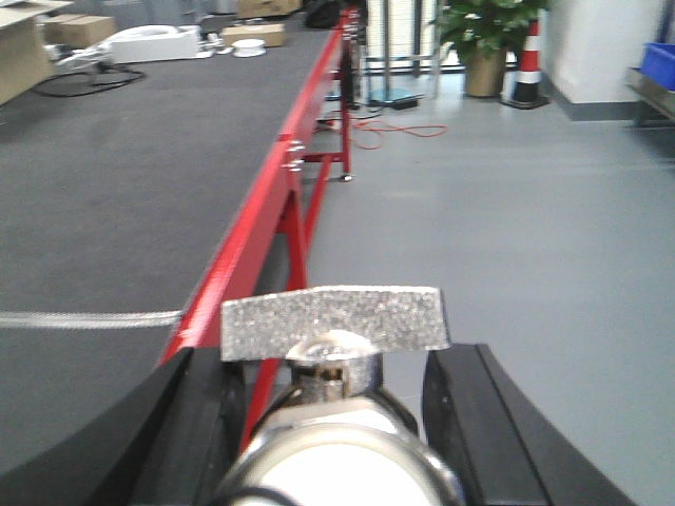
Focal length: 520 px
What depth does the camera see the valve located at (335, 322) at (m)? Answer in JSON.
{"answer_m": 0.11}
Which of point (575, 344) and point (62, 453) is at the front, depth-wise? Answer in JSON.
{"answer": "point (62, 453)"}
What distance separates point (619, 320) from the camera (m)? Answer in JSON.
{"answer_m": 1.68}
which is deeper point (497, 160) or point (375, 248)
Answer in JSON.
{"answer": "point (497, 160)"}
Could you figure out which of point (45, 168) and point (502, 375) is farther away? Answer in JSON.
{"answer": "point (45, 168)"}
need distance the valve located at (335, 322) to point (497, 160)
Give it in m. Answer in JSON.
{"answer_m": 2.78}
Estimate how far point (575, 344) lies from point (62, 453) in the physical scene. Give it in m. Answer in JSON.
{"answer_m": 1.75}
